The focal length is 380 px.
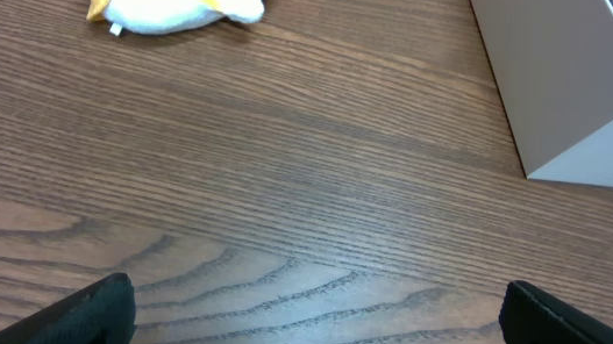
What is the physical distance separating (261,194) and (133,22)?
0.123 m

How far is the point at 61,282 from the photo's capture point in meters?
0.164

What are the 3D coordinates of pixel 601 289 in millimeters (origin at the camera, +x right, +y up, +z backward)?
(170, -68, -211)

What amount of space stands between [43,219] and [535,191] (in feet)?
0.896

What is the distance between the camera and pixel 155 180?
0.193 metres

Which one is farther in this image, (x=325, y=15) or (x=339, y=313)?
(x=325, y=15)

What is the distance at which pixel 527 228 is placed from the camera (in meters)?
0.222

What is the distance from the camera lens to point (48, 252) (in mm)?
168

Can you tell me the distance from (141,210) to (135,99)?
0.067m

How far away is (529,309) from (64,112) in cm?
22.2

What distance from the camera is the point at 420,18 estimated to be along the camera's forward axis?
298mm

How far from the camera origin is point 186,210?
0.188m

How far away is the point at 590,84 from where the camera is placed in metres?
0.198

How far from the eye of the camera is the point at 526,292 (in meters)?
0.085

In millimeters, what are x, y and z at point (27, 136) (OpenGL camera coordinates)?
(-139, 18, -191)

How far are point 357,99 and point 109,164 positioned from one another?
0.148m

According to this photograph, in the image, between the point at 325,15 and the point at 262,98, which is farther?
the point at 325,15

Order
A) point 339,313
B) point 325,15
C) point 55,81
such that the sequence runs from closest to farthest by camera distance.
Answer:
point 339,313 < point 55,81 < point 325,15

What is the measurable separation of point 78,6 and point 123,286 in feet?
0.715

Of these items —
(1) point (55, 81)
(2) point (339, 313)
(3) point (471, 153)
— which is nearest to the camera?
(2) point (339, 313)

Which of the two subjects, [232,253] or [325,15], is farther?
[325,15]

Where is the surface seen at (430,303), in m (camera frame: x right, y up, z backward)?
(0.063, -0.066, -0.189)

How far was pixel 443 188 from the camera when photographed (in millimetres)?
224
